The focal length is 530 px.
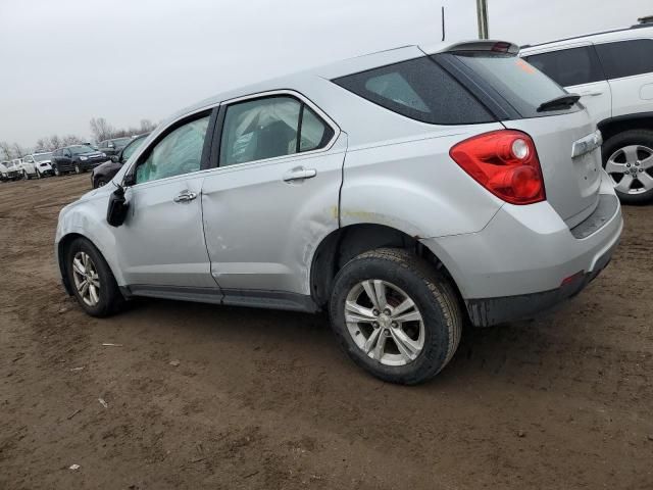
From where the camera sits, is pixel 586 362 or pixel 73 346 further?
pixel 73 346

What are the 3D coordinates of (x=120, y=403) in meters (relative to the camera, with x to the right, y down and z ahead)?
(-1.23, 0.95, 3.20)

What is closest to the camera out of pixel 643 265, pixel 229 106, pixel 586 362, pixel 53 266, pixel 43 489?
pixel 43 489

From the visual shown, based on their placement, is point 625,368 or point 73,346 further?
point 73,346

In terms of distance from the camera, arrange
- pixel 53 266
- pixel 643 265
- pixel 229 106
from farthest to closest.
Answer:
pixel 53 266
pixel 643 265
pixel 229 106

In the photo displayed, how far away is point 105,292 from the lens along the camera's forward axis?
4.52 metres

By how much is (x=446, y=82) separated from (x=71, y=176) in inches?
1168

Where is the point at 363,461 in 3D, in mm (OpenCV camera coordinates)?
(168, 980, 2412)

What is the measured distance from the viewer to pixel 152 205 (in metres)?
3.90

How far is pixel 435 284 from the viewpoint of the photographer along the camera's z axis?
2680 millimetres

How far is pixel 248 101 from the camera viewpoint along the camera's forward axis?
3.45m

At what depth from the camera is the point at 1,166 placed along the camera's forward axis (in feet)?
122

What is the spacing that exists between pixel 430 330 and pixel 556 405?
72cm

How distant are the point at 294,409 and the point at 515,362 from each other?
1305 millimetres

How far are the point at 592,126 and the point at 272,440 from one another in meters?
2.52

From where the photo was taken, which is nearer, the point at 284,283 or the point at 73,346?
the point at 284,283

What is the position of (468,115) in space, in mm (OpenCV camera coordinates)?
(688, -624, 2580)

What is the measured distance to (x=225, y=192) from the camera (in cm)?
338

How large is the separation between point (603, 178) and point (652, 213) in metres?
3.10

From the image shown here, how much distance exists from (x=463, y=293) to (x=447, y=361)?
396 mm

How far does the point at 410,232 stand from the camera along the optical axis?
263cm

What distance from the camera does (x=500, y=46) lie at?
3.18 m

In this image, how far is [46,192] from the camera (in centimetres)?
2022
